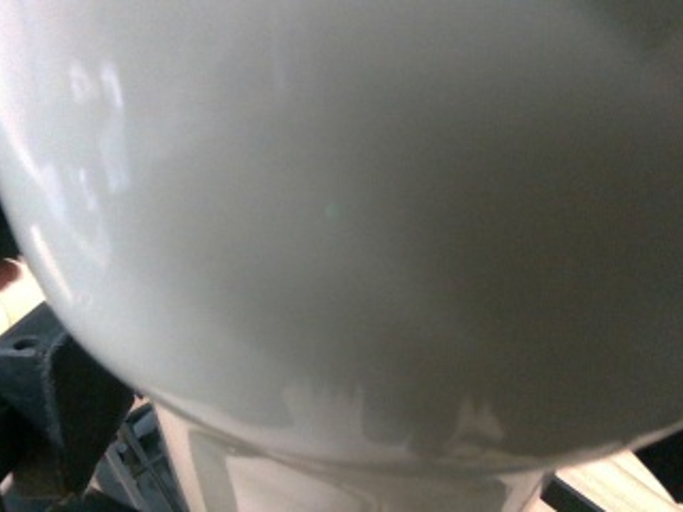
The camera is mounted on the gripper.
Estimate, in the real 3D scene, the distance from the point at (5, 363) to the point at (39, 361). 0.2 in
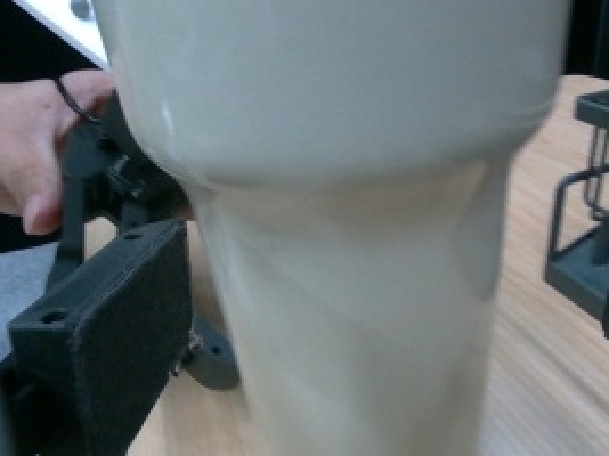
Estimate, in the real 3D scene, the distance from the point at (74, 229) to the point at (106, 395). 5.8 in
